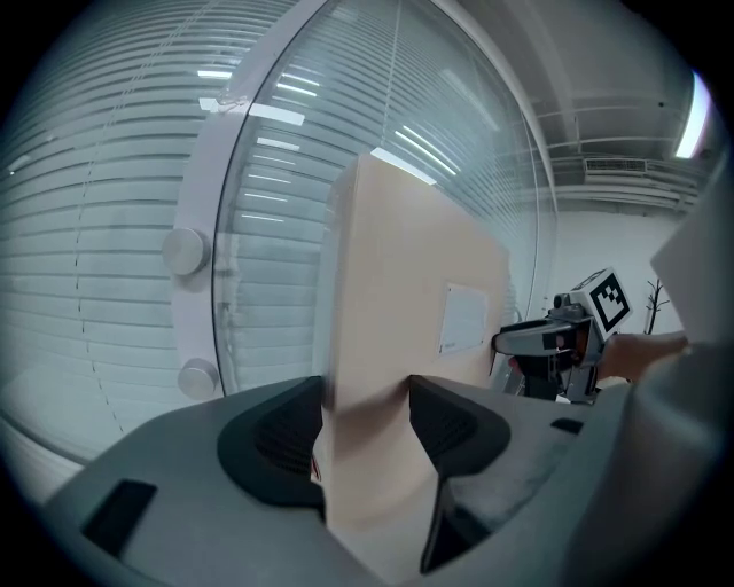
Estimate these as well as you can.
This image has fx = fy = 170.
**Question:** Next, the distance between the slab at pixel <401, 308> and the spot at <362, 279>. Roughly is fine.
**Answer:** 29 mm.

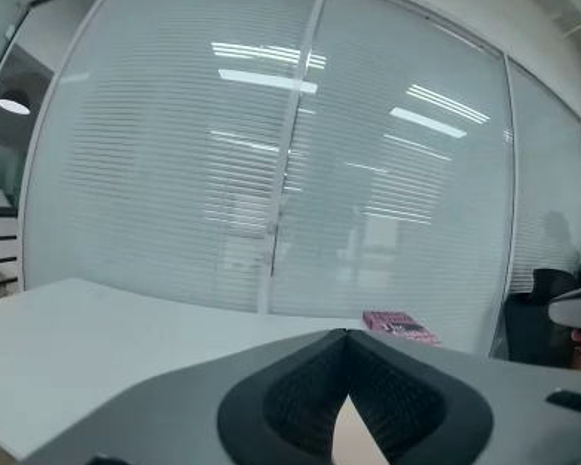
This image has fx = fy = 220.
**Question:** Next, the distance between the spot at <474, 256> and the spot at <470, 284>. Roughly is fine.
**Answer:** 129 mm.

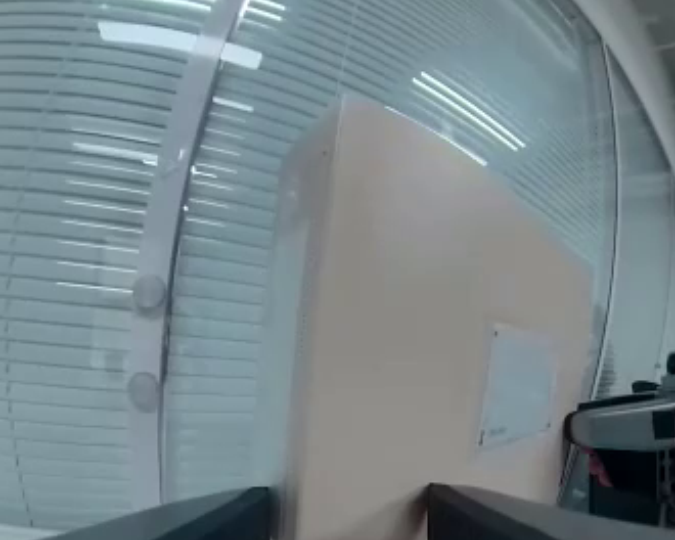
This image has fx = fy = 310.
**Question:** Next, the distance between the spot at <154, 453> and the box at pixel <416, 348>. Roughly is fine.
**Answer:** 337 mm.

